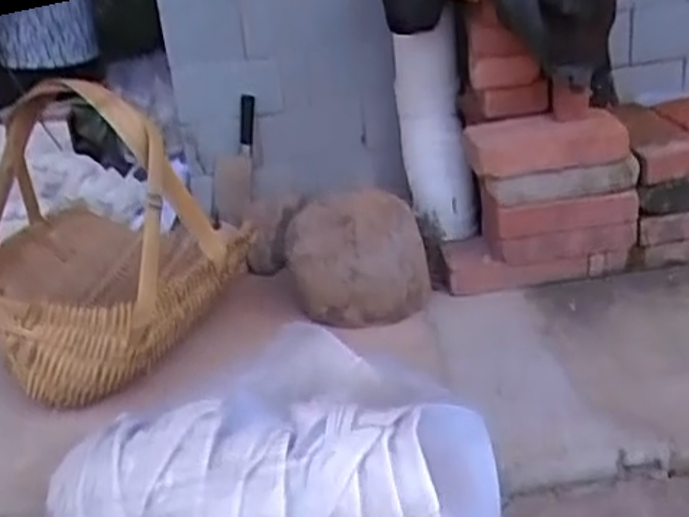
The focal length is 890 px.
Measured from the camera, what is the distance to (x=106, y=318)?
47.72 inches

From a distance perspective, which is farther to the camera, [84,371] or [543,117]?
[543,117]

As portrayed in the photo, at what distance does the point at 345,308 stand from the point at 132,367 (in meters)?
0.351

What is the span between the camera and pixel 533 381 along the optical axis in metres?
1.321

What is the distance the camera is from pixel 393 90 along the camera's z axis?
1.577 m

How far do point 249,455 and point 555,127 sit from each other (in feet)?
2.646

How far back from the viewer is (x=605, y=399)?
1343mm

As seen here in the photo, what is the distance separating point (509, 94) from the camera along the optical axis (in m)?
1.440

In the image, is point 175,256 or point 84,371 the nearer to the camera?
point 84,371

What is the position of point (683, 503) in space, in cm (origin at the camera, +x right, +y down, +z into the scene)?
(41.7, 30.1, 110.4)

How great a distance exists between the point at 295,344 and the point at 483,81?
66.4cm

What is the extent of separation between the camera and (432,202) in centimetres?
180.1

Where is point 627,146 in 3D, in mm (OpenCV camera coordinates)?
(442, -175, 1399)

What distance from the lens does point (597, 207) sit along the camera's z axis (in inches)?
58.43

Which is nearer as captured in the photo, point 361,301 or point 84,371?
point 84,371

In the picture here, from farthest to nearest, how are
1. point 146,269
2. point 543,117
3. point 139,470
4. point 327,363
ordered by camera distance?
point 543,117 > point 146,269 > point 327,363 > point 139,470

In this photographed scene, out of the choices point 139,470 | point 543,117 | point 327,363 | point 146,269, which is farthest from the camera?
point 543,117

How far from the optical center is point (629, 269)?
5.027 ft

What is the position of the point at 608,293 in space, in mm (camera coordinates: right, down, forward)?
(440, 59, 1490)

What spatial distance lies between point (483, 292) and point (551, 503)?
1.515ft

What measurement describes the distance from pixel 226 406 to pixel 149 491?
119 millimetres

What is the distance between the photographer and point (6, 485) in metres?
1.219

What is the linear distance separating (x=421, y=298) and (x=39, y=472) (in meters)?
0.637
